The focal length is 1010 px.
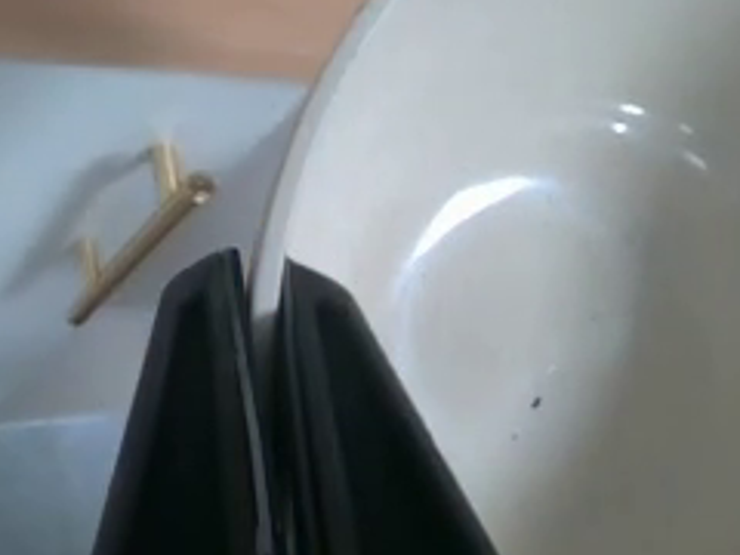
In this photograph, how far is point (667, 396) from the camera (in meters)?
0.19

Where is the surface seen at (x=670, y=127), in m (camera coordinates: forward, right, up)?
(0.183, 0.049, 0.025)

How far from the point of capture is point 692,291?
19.0 cm

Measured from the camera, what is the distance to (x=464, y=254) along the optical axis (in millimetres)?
175

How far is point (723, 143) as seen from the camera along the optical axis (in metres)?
0.19

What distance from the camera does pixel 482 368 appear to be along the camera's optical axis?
0.18 m

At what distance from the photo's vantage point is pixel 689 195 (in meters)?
0.19

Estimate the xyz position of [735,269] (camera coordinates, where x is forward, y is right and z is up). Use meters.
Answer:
(0.191, 0.062, 0.001)

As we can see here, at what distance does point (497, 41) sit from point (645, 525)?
0.09 meters

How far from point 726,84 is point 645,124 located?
13mm

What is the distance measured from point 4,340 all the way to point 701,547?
17.00 inches

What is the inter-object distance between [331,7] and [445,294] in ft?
0.41

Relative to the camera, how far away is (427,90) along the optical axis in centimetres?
15.4

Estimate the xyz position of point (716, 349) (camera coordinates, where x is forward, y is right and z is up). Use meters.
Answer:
(0.191, 0.060, -0.013)

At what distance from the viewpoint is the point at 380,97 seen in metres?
0.14

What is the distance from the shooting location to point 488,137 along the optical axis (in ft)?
0.56

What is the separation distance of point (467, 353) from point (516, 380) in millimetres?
11
